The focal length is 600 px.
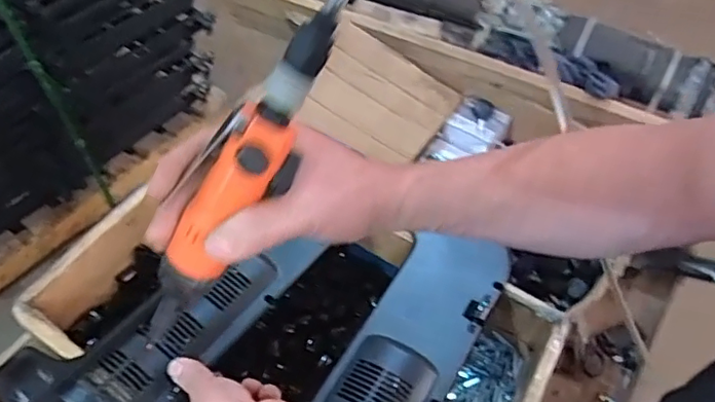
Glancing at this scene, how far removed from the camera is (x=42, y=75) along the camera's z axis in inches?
52.45

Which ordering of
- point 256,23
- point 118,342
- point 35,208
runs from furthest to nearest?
point 35,208 > point 256,23 > point 118,342

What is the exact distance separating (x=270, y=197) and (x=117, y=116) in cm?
188.2

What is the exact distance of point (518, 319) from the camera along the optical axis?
2.492ft

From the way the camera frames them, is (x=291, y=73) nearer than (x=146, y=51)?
Yes

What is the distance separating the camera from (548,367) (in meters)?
0.629

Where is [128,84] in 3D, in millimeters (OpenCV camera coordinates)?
(-765, -388, 2010)

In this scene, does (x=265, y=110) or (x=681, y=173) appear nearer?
(x=265, y=110)

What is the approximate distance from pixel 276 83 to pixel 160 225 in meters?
0.131

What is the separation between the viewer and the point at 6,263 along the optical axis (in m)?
1.574

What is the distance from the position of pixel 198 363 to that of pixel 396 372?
19.6cm

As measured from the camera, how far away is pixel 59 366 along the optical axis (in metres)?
0.607

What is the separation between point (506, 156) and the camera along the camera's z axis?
0.437 m

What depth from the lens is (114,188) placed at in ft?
5.791

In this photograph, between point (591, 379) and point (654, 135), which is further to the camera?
point (591, 379)

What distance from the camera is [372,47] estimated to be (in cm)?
100.4

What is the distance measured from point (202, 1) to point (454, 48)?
0.999 metres

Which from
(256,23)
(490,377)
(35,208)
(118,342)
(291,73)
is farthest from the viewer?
(35,208)

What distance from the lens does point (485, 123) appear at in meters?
0.960

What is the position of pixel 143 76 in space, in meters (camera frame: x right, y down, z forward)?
(-0.701, -0.407, 1.967)

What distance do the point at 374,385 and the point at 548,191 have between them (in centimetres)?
28.9

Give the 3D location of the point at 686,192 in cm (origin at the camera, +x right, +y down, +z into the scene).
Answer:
(22.5, -0.6, 41.6)

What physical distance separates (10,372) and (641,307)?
0.893 metres
